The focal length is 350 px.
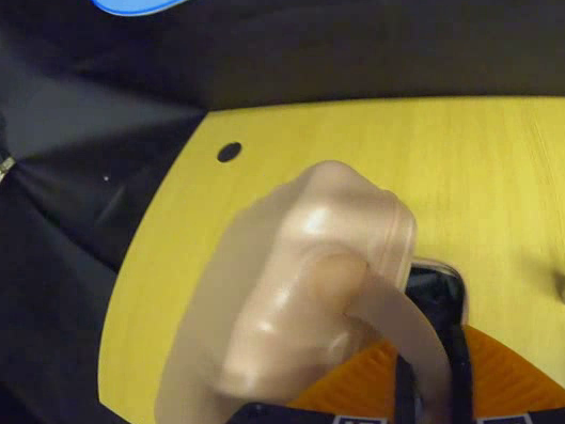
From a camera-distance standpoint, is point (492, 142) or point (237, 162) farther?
point (237, 162)

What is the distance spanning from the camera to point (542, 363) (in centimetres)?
26.2

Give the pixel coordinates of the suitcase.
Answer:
[286,296]

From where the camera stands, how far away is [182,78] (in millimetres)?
635

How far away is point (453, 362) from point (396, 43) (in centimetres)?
47.9

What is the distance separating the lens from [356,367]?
0.367ft

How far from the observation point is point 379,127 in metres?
0.552

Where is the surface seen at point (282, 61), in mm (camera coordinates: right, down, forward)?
(-19, -277, 527)

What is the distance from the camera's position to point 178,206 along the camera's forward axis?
646 millimetres

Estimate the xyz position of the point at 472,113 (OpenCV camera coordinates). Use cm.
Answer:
(31.3, -19.1, 48.8)

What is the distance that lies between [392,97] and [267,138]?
25.1cm

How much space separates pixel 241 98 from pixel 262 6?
262mm

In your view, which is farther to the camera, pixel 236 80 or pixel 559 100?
pixel 236 80

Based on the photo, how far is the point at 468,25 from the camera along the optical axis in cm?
35.0

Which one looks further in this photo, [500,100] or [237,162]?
[237,162]

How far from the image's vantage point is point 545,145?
0.397m

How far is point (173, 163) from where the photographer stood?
753mm

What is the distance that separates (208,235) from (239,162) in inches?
6.60
